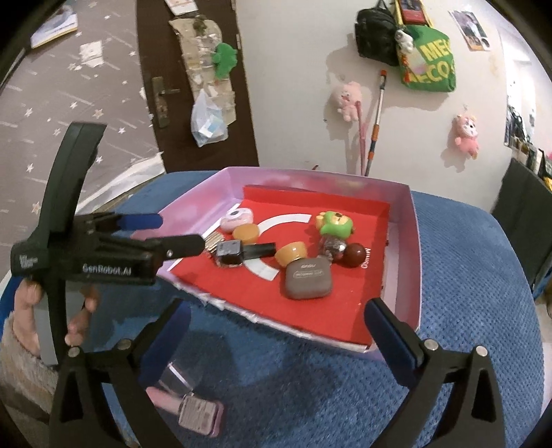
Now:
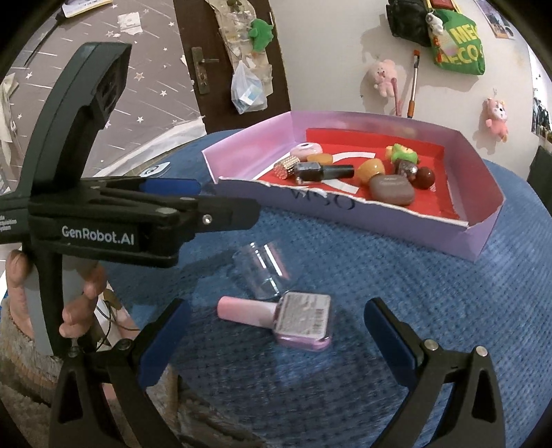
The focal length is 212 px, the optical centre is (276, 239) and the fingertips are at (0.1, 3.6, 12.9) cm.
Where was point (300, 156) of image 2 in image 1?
[227, 229]
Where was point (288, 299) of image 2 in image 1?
[187, 401]
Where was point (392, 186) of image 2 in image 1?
[307, 278]
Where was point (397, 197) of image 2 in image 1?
[310, 292]
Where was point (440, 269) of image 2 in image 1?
[339, 376]
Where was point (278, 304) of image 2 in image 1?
[181, 401]
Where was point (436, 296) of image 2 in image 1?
[325, 404]
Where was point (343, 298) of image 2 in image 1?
[236, 399]
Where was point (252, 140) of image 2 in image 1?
[192, 201]
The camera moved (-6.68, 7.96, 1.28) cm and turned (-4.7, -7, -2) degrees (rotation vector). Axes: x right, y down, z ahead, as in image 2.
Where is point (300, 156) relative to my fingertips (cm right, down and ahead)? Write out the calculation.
In image 1: (227, 229)
Lens distortion: too large to triangulate
Depth by eye ≈ 29.8 cm
Right of the camera ≈ 3.6 cm
Down from the camera ≈ -12.4 cm
Offset = (right, down, depth) - fingertips = (3.6, -12.4, 29.8) - (0.1, 3.6, 12.9) = (3.5, -16.0, 16.9) cm
If I closed now, would that point be between the fingertips? no
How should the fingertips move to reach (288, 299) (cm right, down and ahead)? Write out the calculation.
In image 1: (187, 401)
Lens distortion: too large to triangulate
Depth by eye ≈ 12.5 cm
Right of the camera ≈ 0.7 cm
Down from the camera ≈ 3.7 cm
Offset = (right, down, depth) - fingertips = (0.7, 3.7, 12.5) - (0.1, 3.6, 12.9) = (0.6, 0.1, -0.4) cm
If I closed now, would that point be between the fingertips? yes
